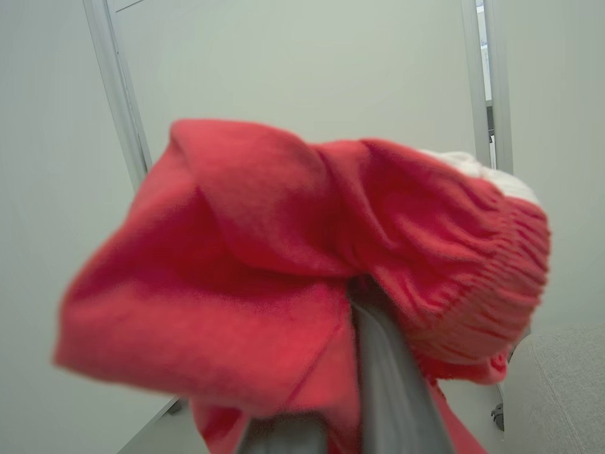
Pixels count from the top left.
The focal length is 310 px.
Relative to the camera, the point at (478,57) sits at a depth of 67.9 cm.
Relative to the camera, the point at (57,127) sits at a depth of 77.1 cm.
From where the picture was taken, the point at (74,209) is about 78.3 cm away.
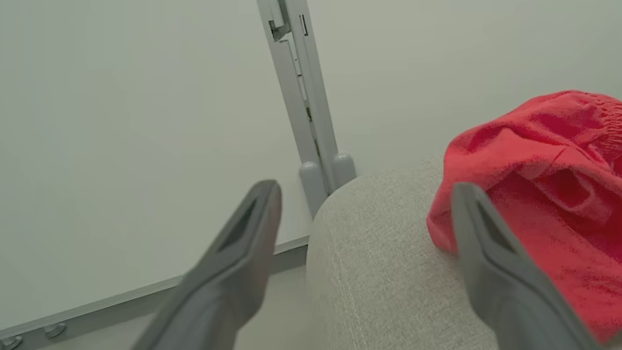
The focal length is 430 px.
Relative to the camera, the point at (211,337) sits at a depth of 7.5 cm.
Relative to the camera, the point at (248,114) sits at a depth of 77.6 cm.
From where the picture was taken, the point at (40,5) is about 65.8 cm away.
